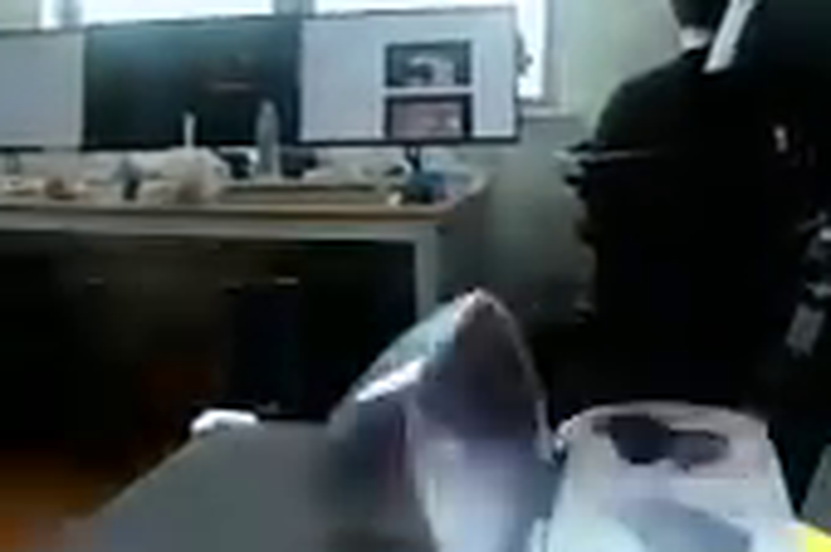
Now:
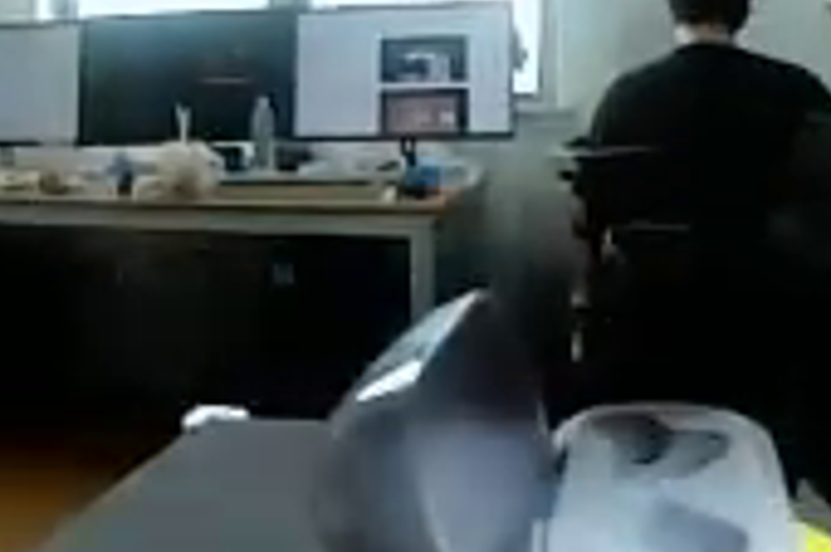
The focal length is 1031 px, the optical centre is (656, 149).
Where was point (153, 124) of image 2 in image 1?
[159, 130]
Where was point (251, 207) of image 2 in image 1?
[256, 213]
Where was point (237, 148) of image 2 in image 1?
[242, 154]
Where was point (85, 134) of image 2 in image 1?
[90, 140]
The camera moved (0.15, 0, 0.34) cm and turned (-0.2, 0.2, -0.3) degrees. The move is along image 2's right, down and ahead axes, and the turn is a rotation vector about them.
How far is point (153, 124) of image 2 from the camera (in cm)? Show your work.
Match in image 1: (159, 130)
Lens distortion: too large to triangulate
Estimated depth ≈ 245.1 cm
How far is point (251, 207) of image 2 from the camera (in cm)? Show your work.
Match in image 1: (256, 213)
Lens distortion: too large to triangulate
Estimated depth ≈ 201.6 cm
